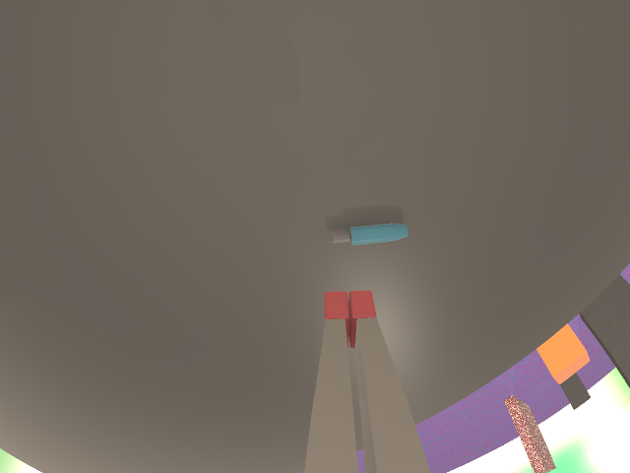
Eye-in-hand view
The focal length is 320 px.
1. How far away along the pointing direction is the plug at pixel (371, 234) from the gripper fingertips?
Looks like 5.0 cm.
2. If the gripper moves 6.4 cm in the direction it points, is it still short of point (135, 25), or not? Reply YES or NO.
NO
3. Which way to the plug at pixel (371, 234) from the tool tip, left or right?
Right.
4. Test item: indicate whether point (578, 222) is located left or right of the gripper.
That's right.
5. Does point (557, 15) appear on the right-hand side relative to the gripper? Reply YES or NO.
YES
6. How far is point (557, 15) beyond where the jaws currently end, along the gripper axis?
That'd be 6.4 cm.
